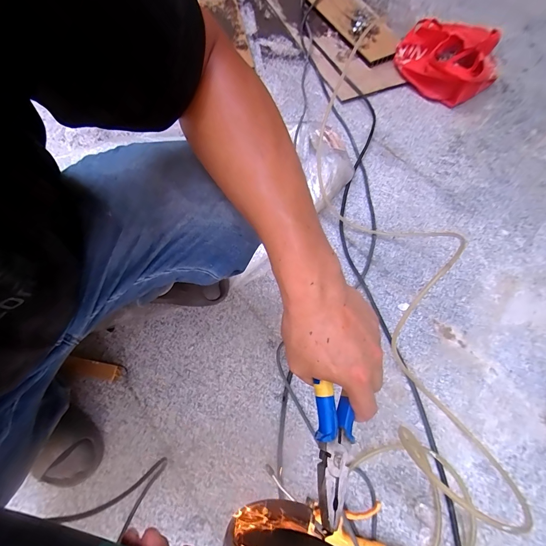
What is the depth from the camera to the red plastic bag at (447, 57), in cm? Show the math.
Edges: (394, 63), (495, 63)
Physical span across the view ≈ 31.4 cm
Span in the image = 495 - 394 = 101 px
Focal length ≈ 290 px
Depth = focal length · physical span / span in the image = 290 · 31.4 / 101 = 90.2 cm
